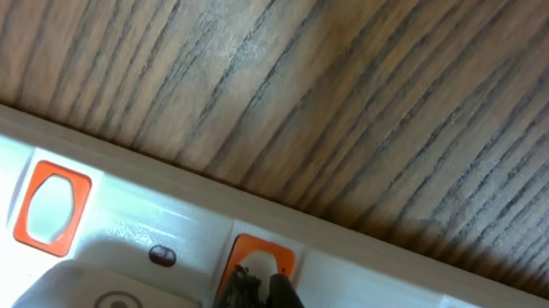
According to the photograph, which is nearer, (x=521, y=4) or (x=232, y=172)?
(x=521, y=4)

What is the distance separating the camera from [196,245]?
103 millimetres

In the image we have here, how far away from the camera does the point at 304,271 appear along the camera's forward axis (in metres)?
0.103

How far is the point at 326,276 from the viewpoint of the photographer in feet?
0.337

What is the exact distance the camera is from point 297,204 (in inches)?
4.73

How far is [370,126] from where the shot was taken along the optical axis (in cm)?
11.1

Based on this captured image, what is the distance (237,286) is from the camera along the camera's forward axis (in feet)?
0.280

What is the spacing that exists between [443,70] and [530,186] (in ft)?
0.128

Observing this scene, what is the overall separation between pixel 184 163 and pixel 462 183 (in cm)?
7.7

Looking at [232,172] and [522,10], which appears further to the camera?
[232,172]

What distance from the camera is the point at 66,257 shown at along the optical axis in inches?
4.07

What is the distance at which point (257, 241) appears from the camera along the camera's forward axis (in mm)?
103

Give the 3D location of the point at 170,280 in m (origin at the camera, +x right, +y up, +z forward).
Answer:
(-0.025, -0.031, 0.102)

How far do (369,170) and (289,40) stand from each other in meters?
0.041

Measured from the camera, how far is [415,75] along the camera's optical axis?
105 mm

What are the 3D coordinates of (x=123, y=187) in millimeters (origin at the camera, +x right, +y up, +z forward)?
(-37, -8, 103)

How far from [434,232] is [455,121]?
0.032m

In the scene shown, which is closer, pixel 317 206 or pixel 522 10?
pixel 522 10

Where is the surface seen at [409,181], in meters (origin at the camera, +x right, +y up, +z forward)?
(0.036, -0.007, 0.114)

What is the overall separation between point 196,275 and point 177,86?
0.164 feet

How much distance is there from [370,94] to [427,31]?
2.0 centimetres
